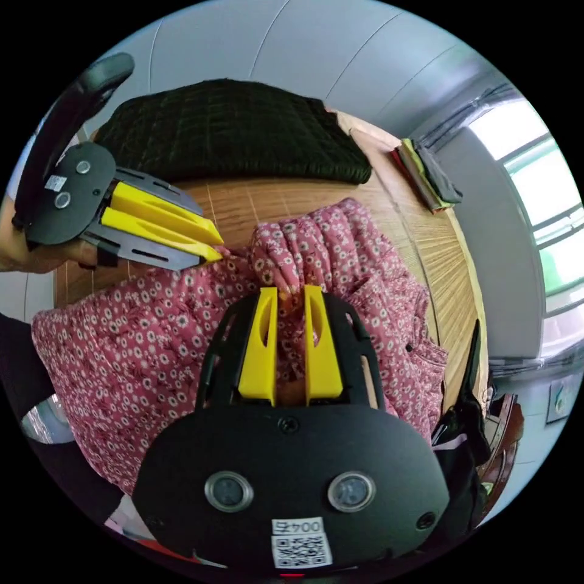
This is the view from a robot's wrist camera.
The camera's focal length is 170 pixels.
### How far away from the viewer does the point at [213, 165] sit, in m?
0.170 m

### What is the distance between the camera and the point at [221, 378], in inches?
2.5 in

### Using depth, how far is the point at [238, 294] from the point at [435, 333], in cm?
45.1 cm

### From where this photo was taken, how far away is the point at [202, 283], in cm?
15.1 cm

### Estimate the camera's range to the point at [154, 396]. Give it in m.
0.120 m

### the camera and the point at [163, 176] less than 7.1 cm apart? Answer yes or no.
no

